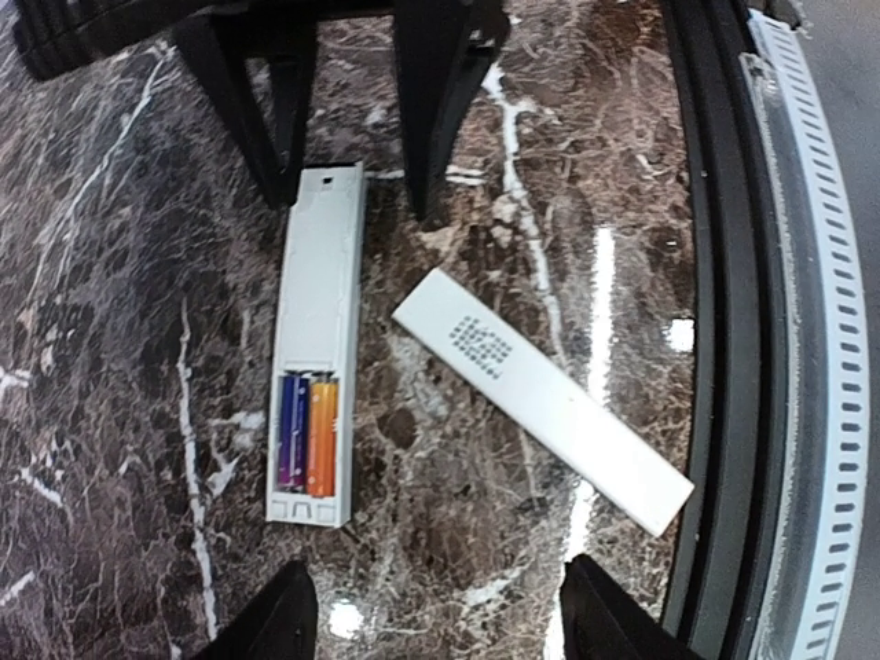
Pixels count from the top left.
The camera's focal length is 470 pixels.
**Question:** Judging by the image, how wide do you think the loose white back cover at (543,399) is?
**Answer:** 2.8 cm

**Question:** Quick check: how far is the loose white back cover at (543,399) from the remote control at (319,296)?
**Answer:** 9.9 cm

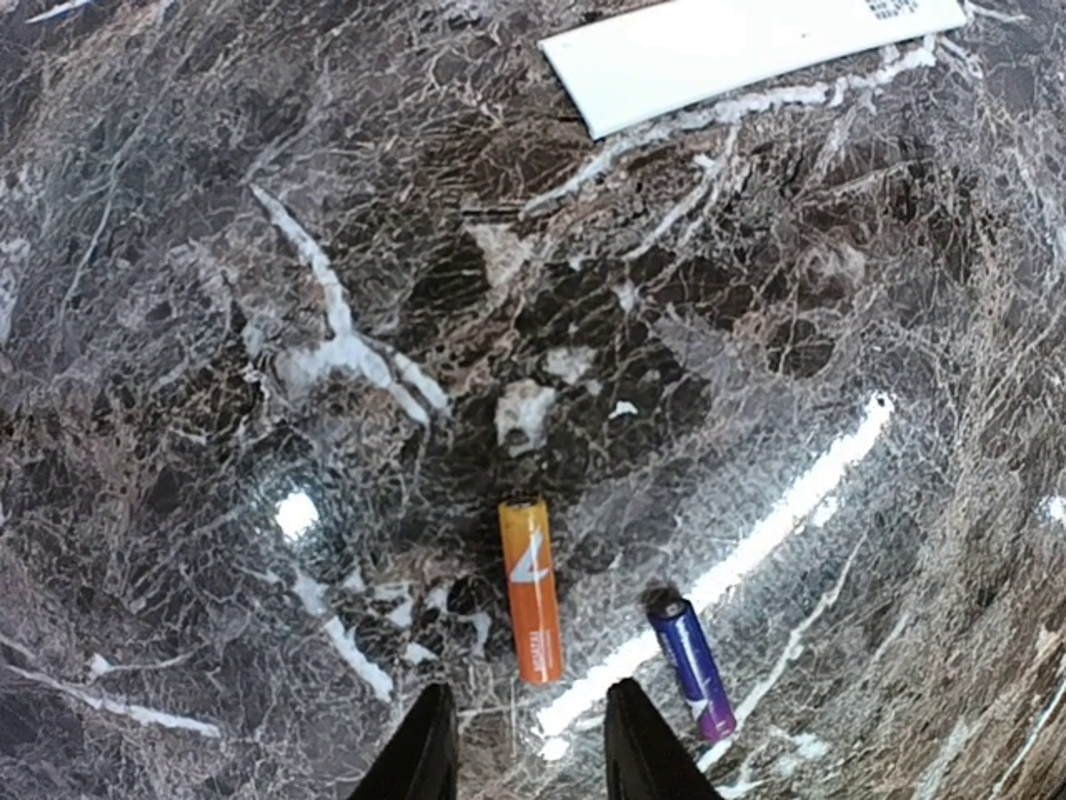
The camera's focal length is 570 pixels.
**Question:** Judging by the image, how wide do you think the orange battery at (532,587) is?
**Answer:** 1.0 cm

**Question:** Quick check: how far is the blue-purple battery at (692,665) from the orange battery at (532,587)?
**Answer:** 4.5 cm

